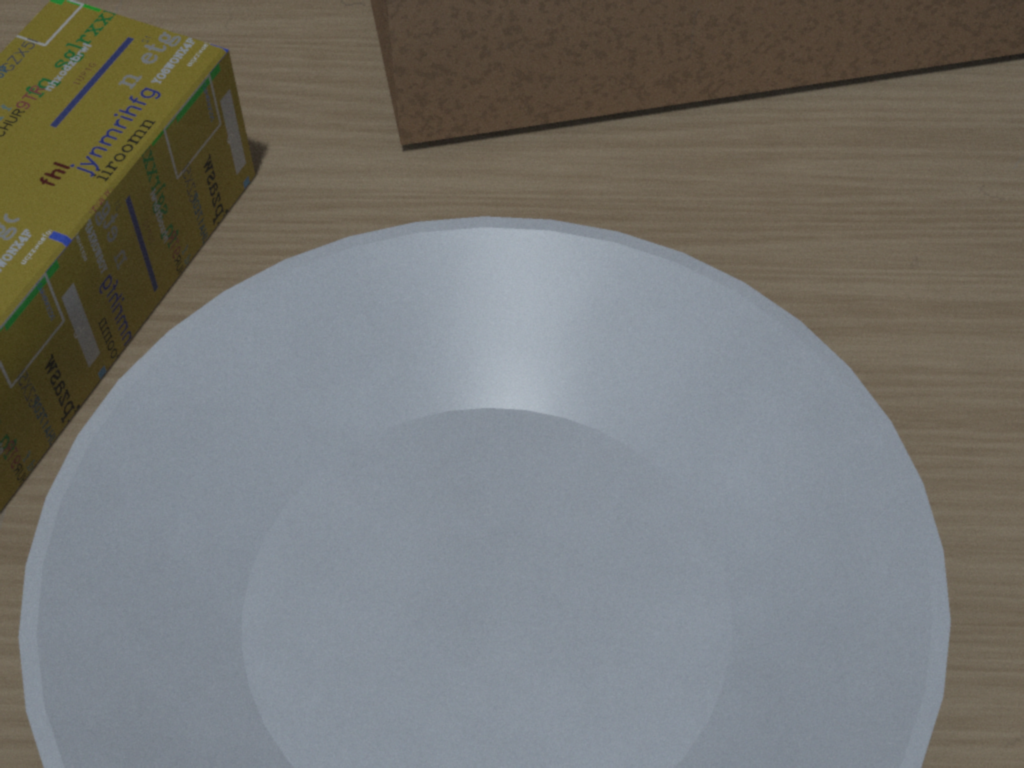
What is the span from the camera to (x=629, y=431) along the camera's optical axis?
0.308 metres

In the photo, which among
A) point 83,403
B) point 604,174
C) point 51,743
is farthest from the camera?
point 604,174

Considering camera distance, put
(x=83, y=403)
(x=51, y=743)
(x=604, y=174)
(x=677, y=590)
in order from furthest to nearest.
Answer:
1. (x=604, y=174)
2. (x=83, y=403)
3. (x=677, y=590)
4. (x=51, y=743)

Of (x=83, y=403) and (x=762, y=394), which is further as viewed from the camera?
(x=83, y=403)

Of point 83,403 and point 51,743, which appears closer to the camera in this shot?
point 51,743

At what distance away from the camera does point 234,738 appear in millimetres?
269

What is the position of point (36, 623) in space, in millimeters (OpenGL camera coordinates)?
(-82, -41, -265)

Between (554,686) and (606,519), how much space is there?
0.036m

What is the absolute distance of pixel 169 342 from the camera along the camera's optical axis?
30.0cm

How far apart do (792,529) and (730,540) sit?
0.012 m

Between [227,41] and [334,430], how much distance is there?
0.127 meters

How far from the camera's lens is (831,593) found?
0.277 m

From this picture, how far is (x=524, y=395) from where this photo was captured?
31.3 cm

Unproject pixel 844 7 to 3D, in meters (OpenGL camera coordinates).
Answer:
(0.076, 0.086, -0.351)

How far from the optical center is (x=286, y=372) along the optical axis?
0.307 meters

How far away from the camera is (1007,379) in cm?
32.0

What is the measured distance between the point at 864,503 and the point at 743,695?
0.137 ft

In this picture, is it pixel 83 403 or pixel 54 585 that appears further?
pixel 83 403

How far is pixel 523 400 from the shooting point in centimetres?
31.3

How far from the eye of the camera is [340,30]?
387 mm

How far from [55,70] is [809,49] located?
6.65 inches

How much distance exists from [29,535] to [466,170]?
0.420 ft

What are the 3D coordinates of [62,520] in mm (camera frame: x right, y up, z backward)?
(-81, -25, -278)
